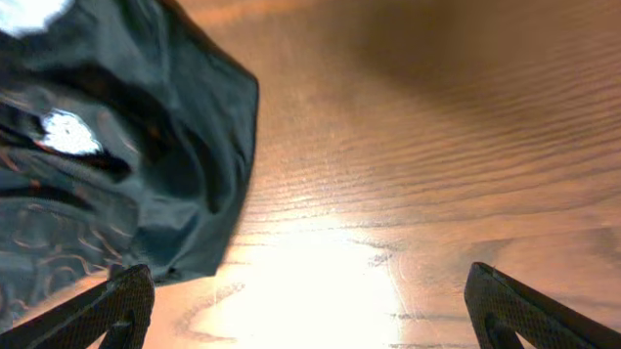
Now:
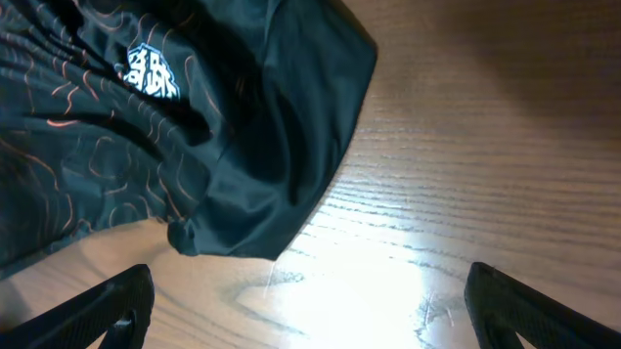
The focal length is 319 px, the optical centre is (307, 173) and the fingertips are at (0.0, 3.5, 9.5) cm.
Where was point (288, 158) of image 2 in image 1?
[202, 175]
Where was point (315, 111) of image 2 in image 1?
[218, 136]
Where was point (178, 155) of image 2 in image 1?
[106, 200]
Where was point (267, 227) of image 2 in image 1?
[196, 237]
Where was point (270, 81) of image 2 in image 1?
[176, 120]
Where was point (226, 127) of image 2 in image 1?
[144, 161]
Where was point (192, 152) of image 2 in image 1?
[118, 190]
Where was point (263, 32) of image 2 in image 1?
[163, 84]
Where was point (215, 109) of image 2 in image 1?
[132, 150]
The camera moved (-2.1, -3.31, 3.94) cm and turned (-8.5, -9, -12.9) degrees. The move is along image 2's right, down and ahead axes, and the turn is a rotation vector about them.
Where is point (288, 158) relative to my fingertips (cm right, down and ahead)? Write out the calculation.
Match in image 1: (202, 175)
Lens distortion: small
With the camera's turn undone = (202, 175) rotated by (8.5, 9, 12.9) degrees = (261, 111)
Disparity in y = 111 − 158 = -47 px
Pixels from centre = 111 − 173 = -62 px
Depth = (focal length × move down − pixels from centre × move ahead) / disparity = (319 × (-3.31) − (-62) × 3.94) / (-47) = (-1055.89 − (-244.28)) / (-47) = -811.61 / (-47) = 17.3 cm
Right of the camera = (x − centre x) × depth / focal length = (288 − 307) × 17.3 / 319 = -1.0 cm
Down from the camera = (y − centre y) × depth / focal length = (158 − 173) × 17.3 / 319 = -0.8 cm
From the fingertips = (right, down, depth) − fingertips = (-1.0, -0.8, 17.3) − (0.0, 3.5, 9.5) = (-1.0, -4.3, 7.8) cm
Between the fingers? no
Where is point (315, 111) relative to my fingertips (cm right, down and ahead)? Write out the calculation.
Match in image 1: (218, 136)
Lens distortion: small
With the camera's turn undone = (218, 136) rotated by (8.5, 9, 12.9) degrees = (284, 75)
Disparity in y = 75 − 111 = -36 px
Pixels from centre = 75 − 173 = -98 px
Depth = (focal length × move down − pixels from centre × move ahead) / disparity = (319 × (-3.31) − (-98) × 3.94) / (-36) = (-1055.89 − (-386.12)) / (-36) = -669.77 / (-36) = 18.6 cm
Right of the camera = (x − centre x) × depth / focal length = (315 − 307) × 18.6 / 319 = 0.5 cm
Down from the camera = (y − centre y) × depth / focal length = (111 − 173) × 18.6 / 319 = -3.6 cm
From the fingertips = (right, down, depth) − fingertips = (0.5, -3.6, 18.6) − (0.0, 3.5, 9.5) = (0.5, -7.1, 9.1) cm
Between the fingers? no
